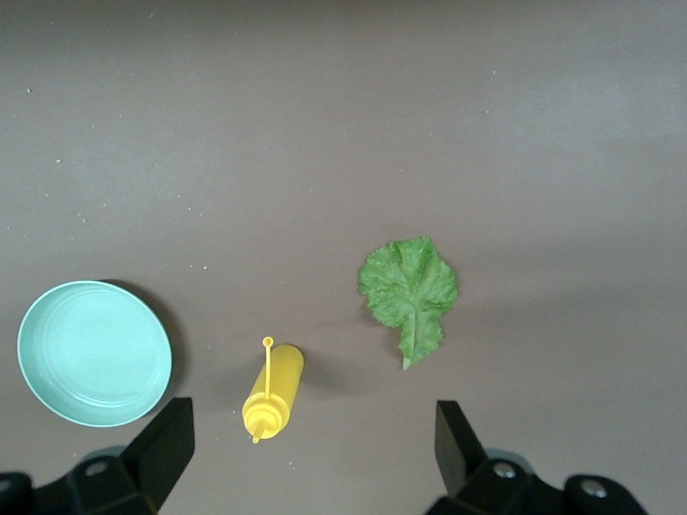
**How far is it from the mint-green plate at pixel (93,351) over to the lettuce leaf at pixel (409,287)?**
42.6 centimeters.

**Give your best guess for how wide the mint-green plate is.**
19.8 centimeters.

**Do you know how wide the lettuce leaf is?**
11.3 centimeters.

**What's the depth of the mint-green plate in this frame?**
54.9 centimeters.

